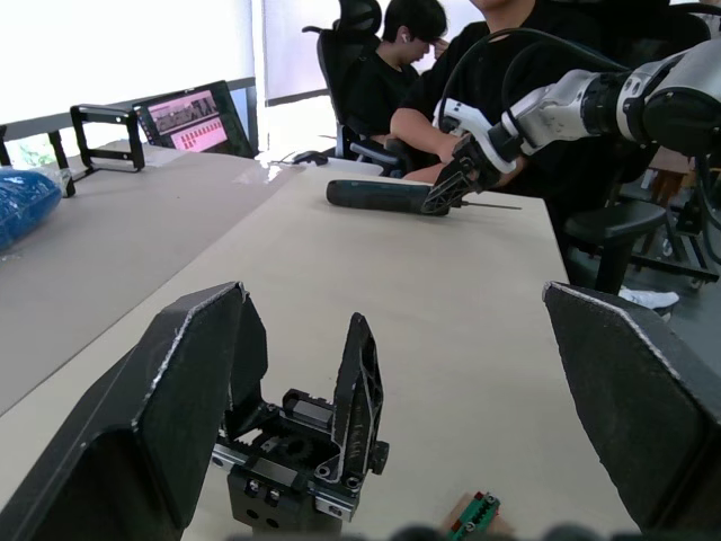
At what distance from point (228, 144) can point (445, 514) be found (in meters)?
1.034

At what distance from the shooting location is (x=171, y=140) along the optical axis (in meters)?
0.948

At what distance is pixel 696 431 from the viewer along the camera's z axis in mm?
60

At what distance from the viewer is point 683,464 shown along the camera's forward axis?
61 millimetres

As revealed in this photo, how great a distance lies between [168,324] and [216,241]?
0.465m

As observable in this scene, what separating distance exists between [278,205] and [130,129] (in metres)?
0.277

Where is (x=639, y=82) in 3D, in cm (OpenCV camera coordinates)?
(23.8, -15.9, 38.0)

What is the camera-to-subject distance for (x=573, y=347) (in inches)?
3.48

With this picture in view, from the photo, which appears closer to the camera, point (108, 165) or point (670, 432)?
point (670, 432)

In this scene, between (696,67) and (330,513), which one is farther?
(696,67)

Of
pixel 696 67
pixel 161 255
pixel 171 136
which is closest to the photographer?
pixel 696 67

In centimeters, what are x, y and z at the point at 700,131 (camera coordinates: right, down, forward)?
(26.4, -10.6, 34.5)

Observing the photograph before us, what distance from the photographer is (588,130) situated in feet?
1.440

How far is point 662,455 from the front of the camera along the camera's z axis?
6.4 centimetres

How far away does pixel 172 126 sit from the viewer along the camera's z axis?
955mm

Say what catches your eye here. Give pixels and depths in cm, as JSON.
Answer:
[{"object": "electric screwdriver", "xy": [384, 196], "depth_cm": 60.4}]

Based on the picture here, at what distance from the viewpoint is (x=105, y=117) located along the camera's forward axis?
0.668m

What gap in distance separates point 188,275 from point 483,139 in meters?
0.362
